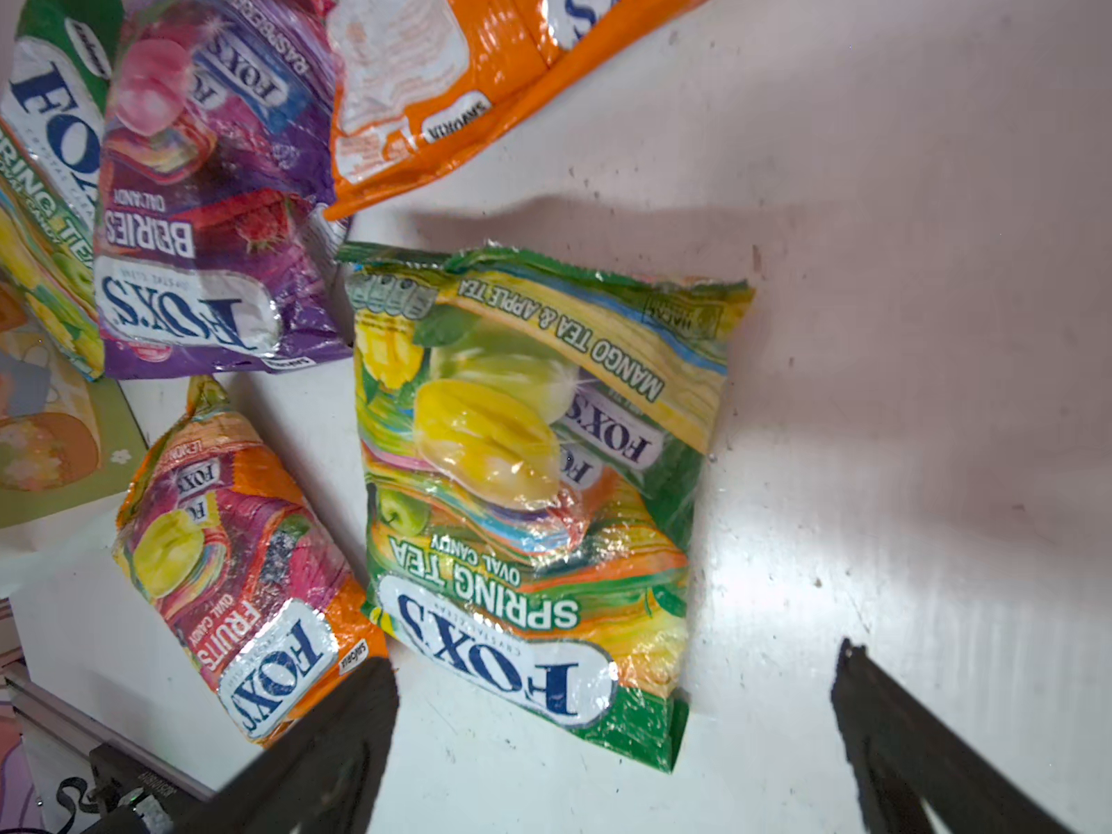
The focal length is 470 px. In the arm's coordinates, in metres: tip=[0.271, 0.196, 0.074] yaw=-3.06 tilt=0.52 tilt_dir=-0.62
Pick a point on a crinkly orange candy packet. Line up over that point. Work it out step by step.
Crinkly orange candy packet: pixel (455, 67)
Where the gripper would land: (679, 578)
Error right in the image ~ -0.057 m
Error up in the image ~ 0.130 m
Image right, in the arm's axes = (cos(yaw), sin(yaw)) = (cos(-3.06), sin(-3.06)) = (-0.997, -0.082)
Image up, in the arm's axes = (-sin(yaw), cos(yaw)) = (0.082, -0.997)
Move = error right * image right + error up * image up = -0.057 * (-0.997, -0.082) + 0.130 * (0.082, -0.997) = (0.067, -0.125) m
New position = tip + move = (0.271, 0.196) + (0.067, -0.125) = (0.338, 0.071) m
Distance to move = sqrt(0.067**2 + (-0.125)**2) = 0.142 m
Lined up before the move (within 0.02 m)? 0.142 >= 0.02, so no
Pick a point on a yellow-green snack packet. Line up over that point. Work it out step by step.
Yellow-green snack packet: pixel (543, 374)
Where the gripper would land: (679, 578)
Error right in the image ~ -0.038 m
Error up in the image ~ 0.056 m
Image right, in the arm's axes = (cos(yaw), sin(yaw)) = (cos(-3.06), sin(-3.06)) = (-0.997, -0.082)
Image up, in the arm's axes = (-sin(yaw), cos(yaw)) = (0.082, -0.997)
Move = error right * image right + error up * image up = -0.038 * (-0.997, -0.082) + 0.056 * (0.082, -0.997) = (0.042, -0.053) m
New position = tip + move = (0.271, 0.196) + (0.042, -0.053) = (0.313, 0.143) m
Distance to move = sqrt(0.042**2 + (-0.053)**2) = 0.068 m
Lined up before the move (within 0.02 m)? 0.068 >= 0.02, so no
